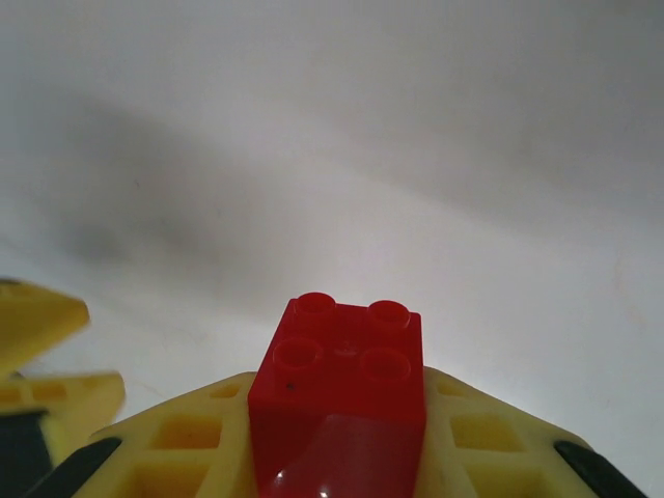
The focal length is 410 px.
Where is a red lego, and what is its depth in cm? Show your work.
Pixel: (337, 414)
Opposite edges: (248, 395), (423, 395)
Span in the image = 423 − 248 = 175 px
True span ≈ 3.1 cm
Distance = focal length × true span / span in the image = 410 × 3.1 / 175 = 7.3 cm
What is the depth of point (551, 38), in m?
0.168
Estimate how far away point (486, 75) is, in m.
0.178
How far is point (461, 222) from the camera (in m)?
0.190
